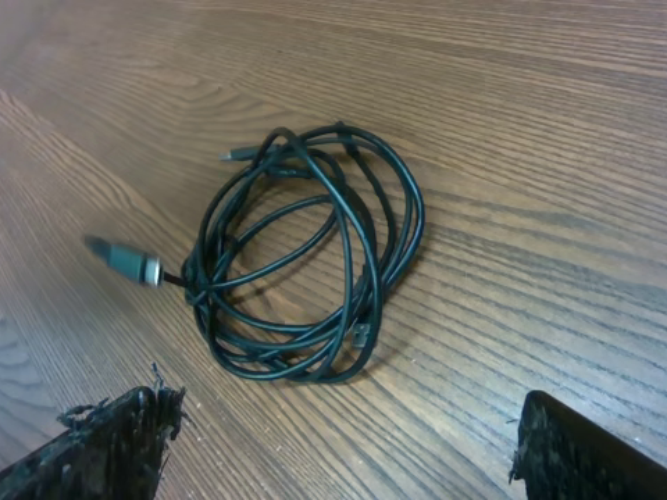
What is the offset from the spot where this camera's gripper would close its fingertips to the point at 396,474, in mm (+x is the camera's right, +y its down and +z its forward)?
(27, 73, 119)

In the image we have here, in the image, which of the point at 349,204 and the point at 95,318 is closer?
the point at 349,204

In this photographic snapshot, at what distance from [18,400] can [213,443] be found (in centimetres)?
20.0

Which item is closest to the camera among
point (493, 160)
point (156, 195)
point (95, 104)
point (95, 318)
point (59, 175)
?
point (493, 160)

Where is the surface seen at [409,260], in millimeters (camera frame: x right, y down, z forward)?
(42, 6, 247)

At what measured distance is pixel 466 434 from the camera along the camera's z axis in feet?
0.682

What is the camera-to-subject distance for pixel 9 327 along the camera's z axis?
1.334 ft

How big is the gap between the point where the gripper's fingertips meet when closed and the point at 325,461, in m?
0.156

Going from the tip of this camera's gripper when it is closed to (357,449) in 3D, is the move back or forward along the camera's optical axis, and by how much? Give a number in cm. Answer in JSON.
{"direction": "forward", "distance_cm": 13.2}

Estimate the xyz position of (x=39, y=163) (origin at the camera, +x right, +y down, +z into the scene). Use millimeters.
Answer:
(-333, -99, 518)

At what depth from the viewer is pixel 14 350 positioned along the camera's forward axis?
0.388 meters

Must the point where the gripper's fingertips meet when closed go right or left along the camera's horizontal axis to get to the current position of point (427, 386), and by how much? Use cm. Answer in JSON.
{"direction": "right", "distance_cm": 4.4}

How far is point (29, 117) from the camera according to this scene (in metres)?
0.587

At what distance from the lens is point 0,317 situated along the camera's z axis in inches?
16.49

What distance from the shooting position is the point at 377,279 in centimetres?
23.8

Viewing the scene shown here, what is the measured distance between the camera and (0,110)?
25.28 inches

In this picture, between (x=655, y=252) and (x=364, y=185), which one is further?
(x=364, y=185)

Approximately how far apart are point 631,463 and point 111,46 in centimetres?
66.2

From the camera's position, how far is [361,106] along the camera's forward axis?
327mm

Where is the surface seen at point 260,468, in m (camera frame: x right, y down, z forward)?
(-0.039, 0.119, 0.246)

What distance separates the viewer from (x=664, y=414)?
0.178 metres

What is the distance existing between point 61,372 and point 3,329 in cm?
10.7

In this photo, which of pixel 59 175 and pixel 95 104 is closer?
pixel 59 175

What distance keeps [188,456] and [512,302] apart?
0.674 ft

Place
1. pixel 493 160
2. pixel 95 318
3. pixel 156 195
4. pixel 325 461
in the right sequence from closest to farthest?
pixel 325 461 → pixel 493 160 → pixel 95 318 → pixel 156 195

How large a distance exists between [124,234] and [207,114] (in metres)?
0.128

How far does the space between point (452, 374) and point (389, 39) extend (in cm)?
25.6
